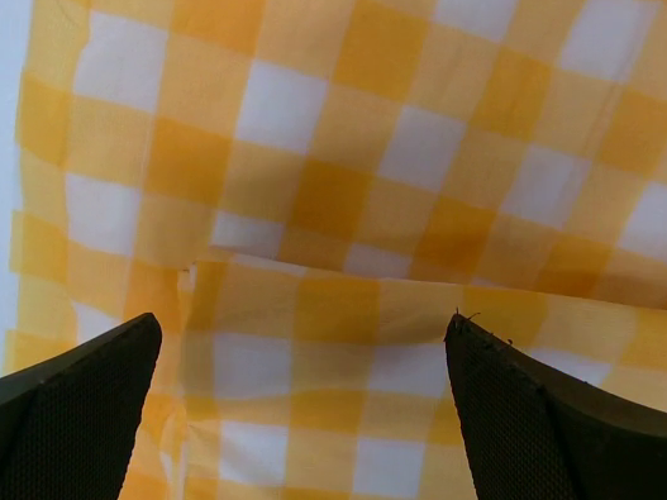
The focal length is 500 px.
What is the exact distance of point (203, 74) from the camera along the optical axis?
0.164m

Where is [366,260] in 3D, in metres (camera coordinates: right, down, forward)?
(0.012, 0.004, 0.187)

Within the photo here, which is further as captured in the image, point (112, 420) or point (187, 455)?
point (187, 455)

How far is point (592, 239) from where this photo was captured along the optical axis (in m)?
0.179

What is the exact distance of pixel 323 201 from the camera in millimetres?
181

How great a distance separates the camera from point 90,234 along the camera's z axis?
0.601ft

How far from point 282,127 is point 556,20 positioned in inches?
3.71

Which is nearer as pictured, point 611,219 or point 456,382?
point 456,382

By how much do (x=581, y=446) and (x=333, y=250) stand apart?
12.4 cm

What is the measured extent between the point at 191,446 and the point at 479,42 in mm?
174

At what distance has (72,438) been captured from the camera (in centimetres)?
9.6

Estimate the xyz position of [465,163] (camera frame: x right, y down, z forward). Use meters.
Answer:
(0.046, -0.030, 0.177)

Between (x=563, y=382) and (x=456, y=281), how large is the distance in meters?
0.096

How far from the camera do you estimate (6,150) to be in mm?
200

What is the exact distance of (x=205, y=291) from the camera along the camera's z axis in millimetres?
164

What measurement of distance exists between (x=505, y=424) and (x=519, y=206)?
0.100 metres

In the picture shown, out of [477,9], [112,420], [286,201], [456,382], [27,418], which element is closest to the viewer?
[27,418]

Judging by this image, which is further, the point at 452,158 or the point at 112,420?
the point at 452,158

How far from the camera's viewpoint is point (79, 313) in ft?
0.649

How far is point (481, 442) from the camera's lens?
114 millimetres

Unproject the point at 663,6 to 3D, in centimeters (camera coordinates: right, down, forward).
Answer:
(10.4, -7.7, 16.2)

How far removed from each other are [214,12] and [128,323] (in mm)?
100

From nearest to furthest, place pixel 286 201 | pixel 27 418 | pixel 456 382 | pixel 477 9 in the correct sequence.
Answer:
pixel 27 418, pixel 456 382, pixel 477 9, pixel 286 201
